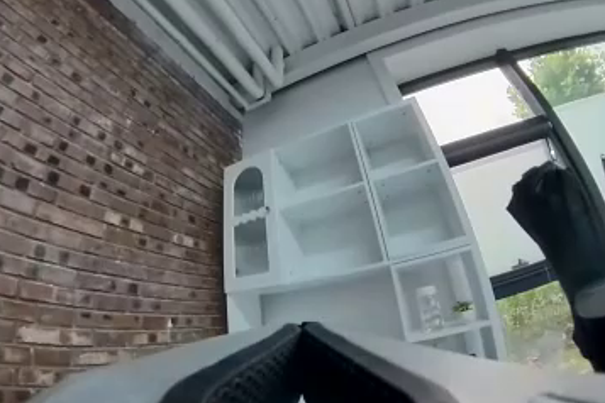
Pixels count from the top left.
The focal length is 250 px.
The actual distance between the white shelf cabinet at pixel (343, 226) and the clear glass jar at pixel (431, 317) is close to 57.7 centimeters.
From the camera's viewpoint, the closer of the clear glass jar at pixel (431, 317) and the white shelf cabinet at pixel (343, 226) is the clear glass jar.
